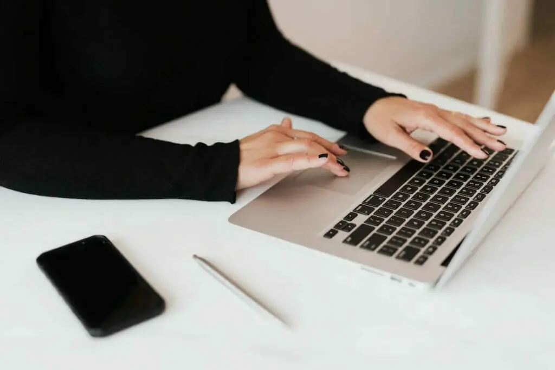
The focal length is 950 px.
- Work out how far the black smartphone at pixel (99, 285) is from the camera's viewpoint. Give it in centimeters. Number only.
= 101.3
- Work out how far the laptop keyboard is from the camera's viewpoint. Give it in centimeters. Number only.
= 112.2
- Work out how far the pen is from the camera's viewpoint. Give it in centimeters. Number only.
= 100.4
